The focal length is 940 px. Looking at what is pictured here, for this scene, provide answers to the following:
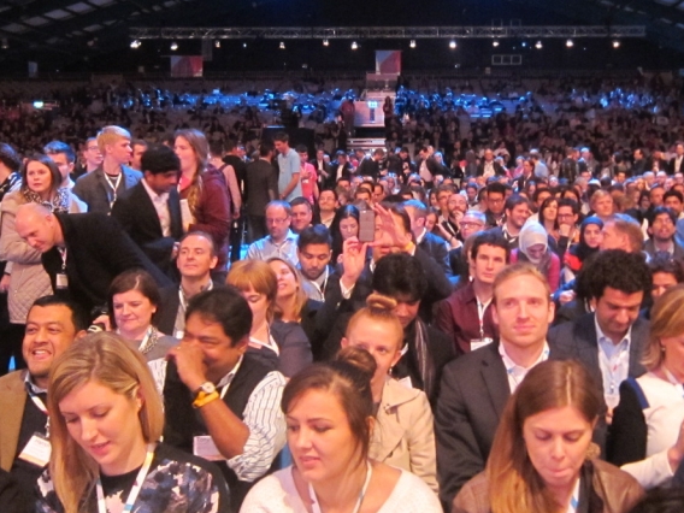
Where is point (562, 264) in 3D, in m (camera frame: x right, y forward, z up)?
(1.48, 6.23, -0.05)

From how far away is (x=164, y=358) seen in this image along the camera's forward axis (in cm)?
323

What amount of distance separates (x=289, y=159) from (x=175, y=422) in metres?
6.30

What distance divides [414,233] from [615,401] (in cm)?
297

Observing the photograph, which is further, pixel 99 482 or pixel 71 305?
pixel 71 305

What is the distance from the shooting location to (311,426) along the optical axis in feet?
7.25

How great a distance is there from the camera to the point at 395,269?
3.97 m

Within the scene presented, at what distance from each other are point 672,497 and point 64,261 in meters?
3.22

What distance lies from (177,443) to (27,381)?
1.66 feet

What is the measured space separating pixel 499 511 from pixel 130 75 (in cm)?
3143

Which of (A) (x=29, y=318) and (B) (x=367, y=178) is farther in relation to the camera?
(B) (x=367, y=178)

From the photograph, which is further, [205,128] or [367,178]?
[205,128]

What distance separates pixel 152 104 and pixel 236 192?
73.8 feet

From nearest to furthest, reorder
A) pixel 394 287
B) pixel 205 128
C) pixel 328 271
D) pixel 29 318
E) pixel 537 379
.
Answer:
pixel 537 379, pixel 29 318, pixel 394 287, pixel 328 271, pixel 205 128

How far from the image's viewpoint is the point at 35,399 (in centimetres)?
303

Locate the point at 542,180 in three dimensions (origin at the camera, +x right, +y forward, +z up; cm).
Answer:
(229, 1062, 87)

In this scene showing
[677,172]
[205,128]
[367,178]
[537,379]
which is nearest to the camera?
[537,379]

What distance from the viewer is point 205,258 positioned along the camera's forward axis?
4.13 meters

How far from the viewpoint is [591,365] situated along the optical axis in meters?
3.51

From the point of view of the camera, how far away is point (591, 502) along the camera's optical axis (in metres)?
2.21

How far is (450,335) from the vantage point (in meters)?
4.30

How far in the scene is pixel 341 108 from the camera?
25563 mm

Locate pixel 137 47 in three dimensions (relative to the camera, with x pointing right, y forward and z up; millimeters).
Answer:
(-6888, 32563, 7109)
